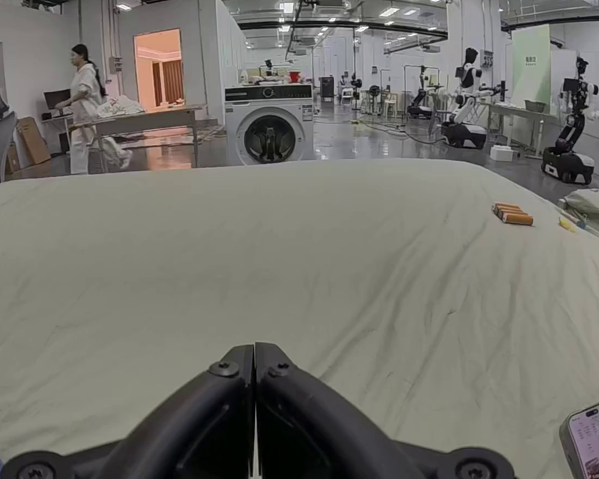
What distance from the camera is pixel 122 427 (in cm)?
21.7

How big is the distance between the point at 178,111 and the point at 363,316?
6.258ft

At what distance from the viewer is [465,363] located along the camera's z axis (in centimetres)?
28.6

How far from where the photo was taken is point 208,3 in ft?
16.654

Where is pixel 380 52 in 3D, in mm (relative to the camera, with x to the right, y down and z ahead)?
(2120, -4534, 6625)

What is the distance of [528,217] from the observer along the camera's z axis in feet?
1.898

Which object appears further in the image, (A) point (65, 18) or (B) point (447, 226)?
(A) point (65, 18)

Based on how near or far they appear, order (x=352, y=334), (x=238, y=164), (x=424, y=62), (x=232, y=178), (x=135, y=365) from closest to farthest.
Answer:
(x=135, y=365) < (x=352, y=334) < (x=232, y=178) < (x=238, y=164) < (x=424, y=62)

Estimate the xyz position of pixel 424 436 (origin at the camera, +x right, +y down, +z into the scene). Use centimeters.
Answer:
(11.0, 16.8, 22.2)

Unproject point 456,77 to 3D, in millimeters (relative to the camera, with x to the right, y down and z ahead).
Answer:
(2557, -2454, 4089)

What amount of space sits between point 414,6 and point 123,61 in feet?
24.306

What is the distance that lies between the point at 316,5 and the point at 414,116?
375.2 cm

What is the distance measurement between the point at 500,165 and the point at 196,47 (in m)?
6.073

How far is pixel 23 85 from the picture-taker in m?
3.468

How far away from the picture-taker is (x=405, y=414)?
244mm

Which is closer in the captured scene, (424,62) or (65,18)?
(65,18)

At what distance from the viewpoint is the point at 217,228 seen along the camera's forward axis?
56.6cm

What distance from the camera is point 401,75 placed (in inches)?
268.57

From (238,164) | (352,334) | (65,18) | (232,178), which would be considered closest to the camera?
(352,334)

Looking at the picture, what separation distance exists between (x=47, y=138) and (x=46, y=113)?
1.650ft

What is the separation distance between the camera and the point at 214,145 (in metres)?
4.567

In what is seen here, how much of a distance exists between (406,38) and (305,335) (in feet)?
27.866

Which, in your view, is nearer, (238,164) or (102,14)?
(238,164)
